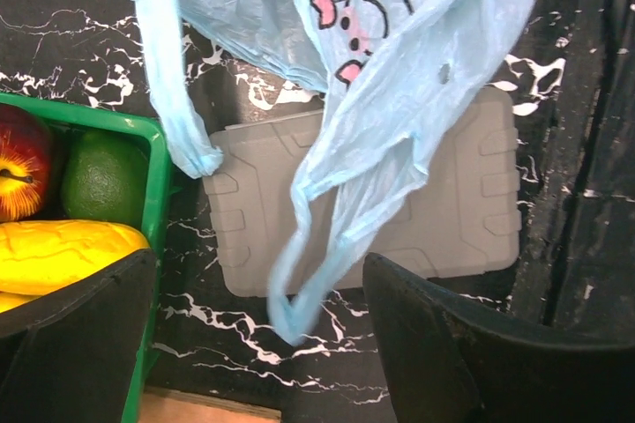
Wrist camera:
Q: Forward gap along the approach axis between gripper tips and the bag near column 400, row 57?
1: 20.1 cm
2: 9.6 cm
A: 2: 9.6 cm
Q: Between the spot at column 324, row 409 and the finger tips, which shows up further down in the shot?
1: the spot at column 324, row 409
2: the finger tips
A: 1: the spot at column 324, row 409
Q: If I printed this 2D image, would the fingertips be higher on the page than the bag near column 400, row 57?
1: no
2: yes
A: 1: no
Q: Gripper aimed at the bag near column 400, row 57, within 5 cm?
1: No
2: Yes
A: 1: No
